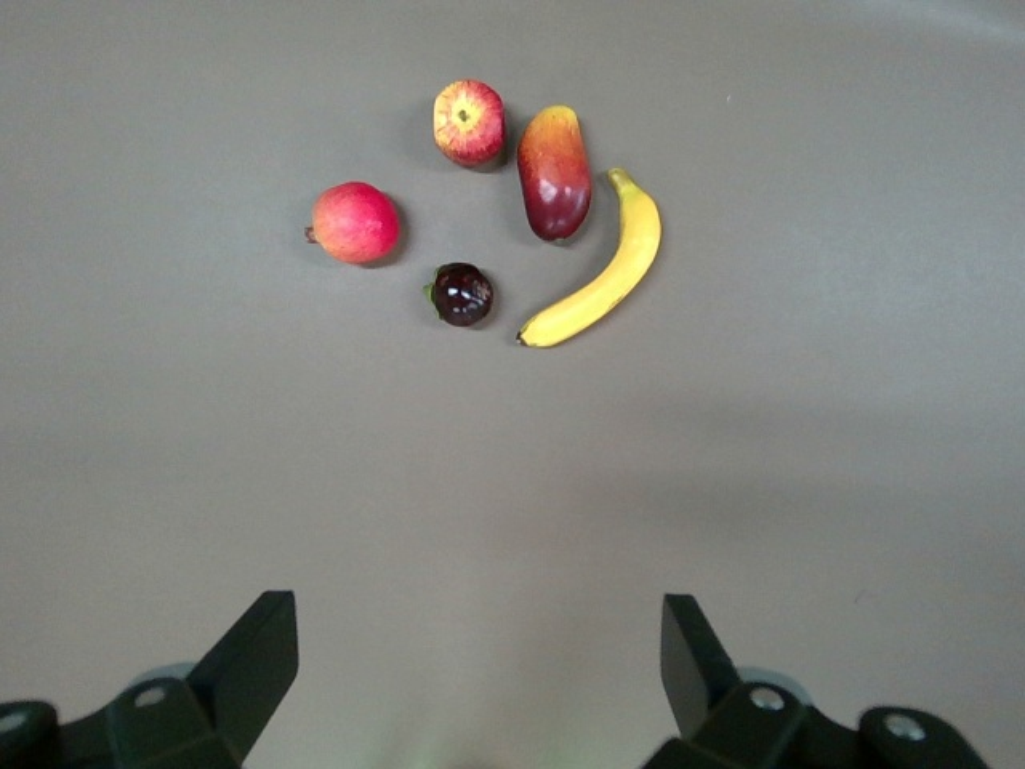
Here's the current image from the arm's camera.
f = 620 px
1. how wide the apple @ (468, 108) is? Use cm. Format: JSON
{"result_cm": 6.3}
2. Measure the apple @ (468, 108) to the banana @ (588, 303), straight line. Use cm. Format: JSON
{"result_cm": 20.5}
